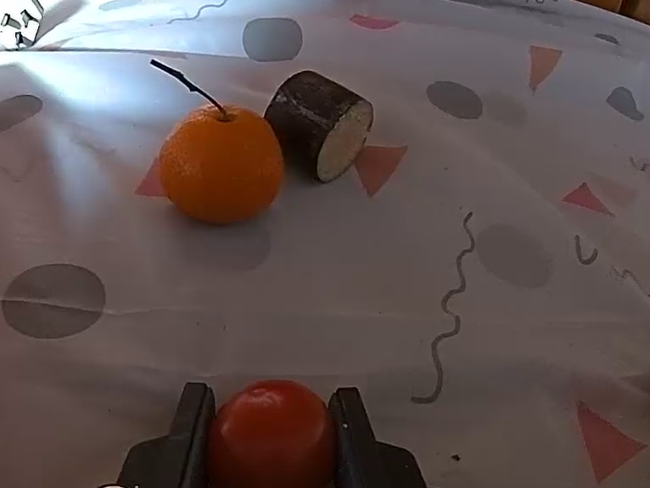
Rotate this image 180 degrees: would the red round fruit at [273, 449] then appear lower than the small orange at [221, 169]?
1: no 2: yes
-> 1
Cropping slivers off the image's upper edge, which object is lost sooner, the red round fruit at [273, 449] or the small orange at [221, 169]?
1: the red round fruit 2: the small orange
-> 2
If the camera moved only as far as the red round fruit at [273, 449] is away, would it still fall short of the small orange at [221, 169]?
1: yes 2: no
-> 1
